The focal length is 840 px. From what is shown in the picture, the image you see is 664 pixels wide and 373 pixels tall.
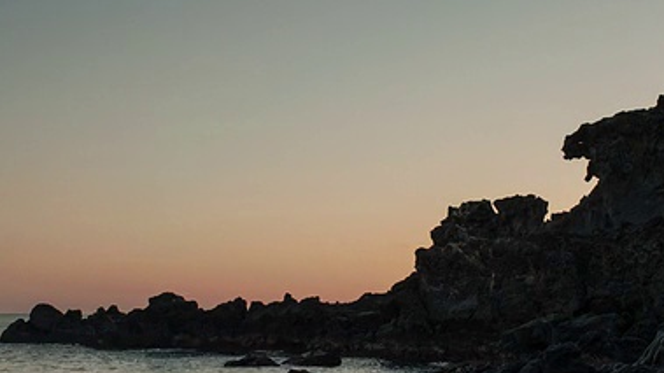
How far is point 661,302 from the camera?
59922 millimetres

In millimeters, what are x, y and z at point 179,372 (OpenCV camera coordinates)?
(-12261, 15061, 69144)

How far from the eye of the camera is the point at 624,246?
70691 mm

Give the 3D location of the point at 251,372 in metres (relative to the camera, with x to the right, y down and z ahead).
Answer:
(-6.40, 14.90, 67.93)

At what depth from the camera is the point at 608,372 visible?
4288 cm

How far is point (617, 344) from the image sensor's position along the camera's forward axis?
49385mm

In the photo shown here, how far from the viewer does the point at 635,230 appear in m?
72.4

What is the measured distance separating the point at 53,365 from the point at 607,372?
5352 centimetres

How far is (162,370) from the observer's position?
2858 inches

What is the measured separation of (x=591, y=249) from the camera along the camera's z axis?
76.2 meters

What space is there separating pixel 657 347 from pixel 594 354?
469 inches

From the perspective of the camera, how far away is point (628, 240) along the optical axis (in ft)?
232

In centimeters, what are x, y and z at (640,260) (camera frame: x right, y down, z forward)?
(2537, 605, 6715)

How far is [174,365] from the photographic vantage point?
79.4 meters

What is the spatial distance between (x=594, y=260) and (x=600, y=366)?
3099cm
